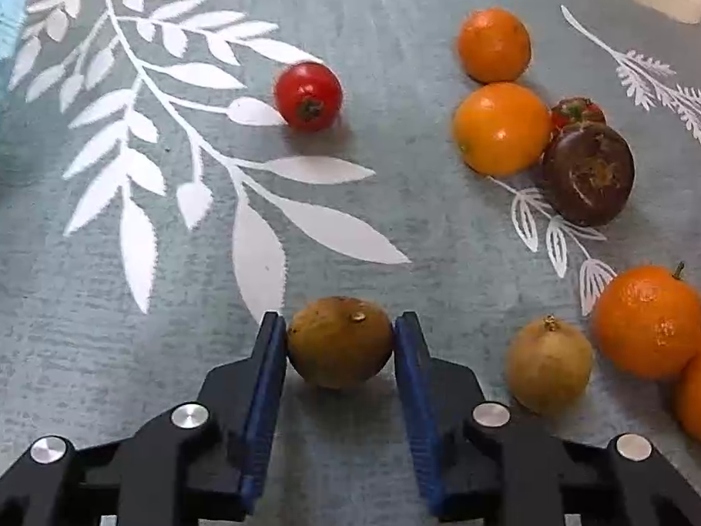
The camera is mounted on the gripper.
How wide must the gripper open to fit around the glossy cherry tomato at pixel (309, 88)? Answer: approx. 2.8 centimeters
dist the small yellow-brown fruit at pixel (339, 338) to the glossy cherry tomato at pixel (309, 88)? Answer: approx. 11.0 centimeters
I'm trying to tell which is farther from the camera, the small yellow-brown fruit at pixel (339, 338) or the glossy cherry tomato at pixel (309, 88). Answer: the glossy cherry tomato
